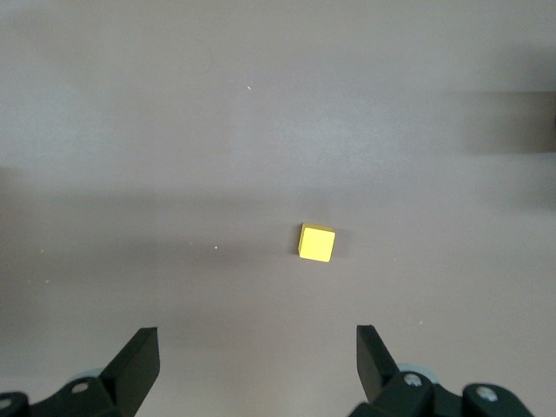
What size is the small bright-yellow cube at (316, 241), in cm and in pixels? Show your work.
Real span ~ 5.4 cm
Opposite edges: (313, 259), (319, 225)
Apparent span = sqrt((319 - 313)**2 + (259 - 225)**2) = 35 px
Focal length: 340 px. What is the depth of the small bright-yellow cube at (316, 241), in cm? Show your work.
Distance from the camera = focal length * real span / apparent span = 340 * 5.4 / 35 = 52.5 cm
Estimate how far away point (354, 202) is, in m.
0.572
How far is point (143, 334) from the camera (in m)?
0.159
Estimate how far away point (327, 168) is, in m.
0.564
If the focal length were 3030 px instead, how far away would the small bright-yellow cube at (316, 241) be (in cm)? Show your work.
Distance from the camera = focal length * real span / apparent span = 3030 * 5.4 / 35 = 467.5 cm
